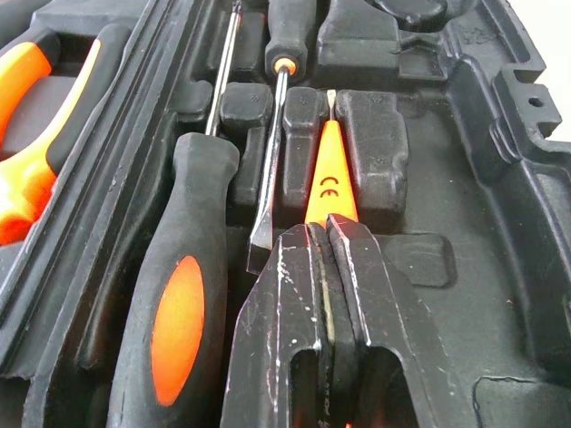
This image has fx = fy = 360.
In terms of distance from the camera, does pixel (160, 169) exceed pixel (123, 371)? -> yes
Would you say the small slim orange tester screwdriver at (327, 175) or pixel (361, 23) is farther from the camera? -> pixel (361, 23)
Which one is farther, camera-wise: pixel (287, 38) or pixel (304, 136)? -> pixel (287, 38)
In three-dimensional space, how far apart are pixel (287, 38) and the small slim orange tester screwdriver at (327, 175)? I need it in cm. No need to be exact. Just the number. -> 7
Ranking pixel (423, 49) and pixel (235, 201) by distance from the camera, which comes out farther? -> pixel (423, 49)
